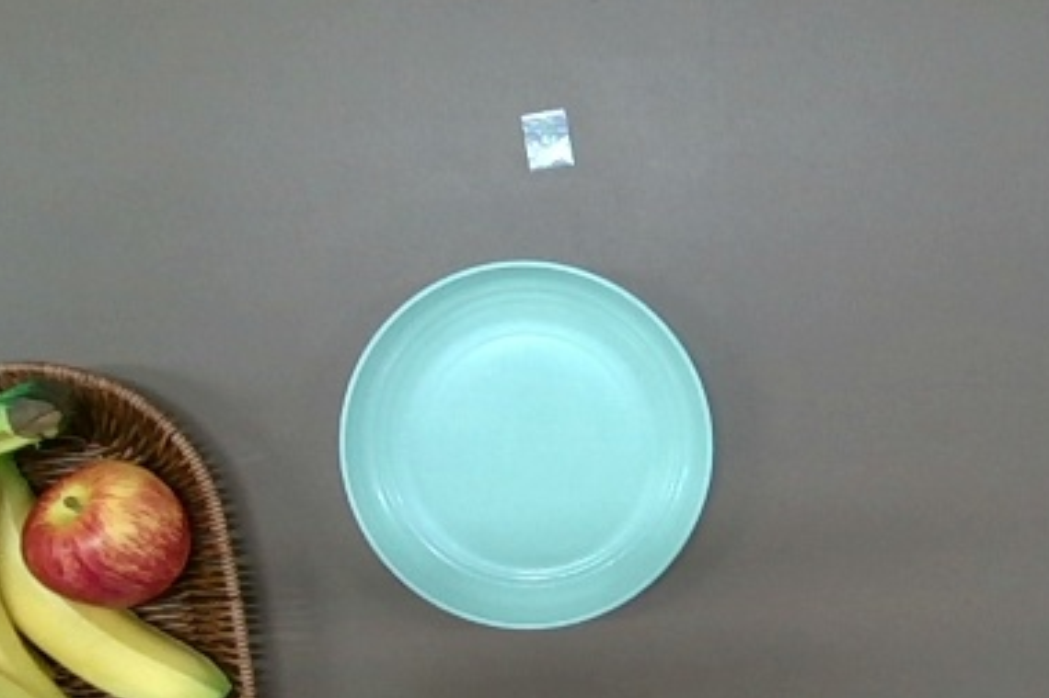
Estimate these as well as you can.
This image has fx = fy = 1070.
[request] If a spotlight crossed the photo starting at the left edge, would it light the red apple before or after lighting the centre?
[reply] Before.
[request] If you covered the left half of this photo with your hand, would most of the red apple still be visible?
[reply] No.
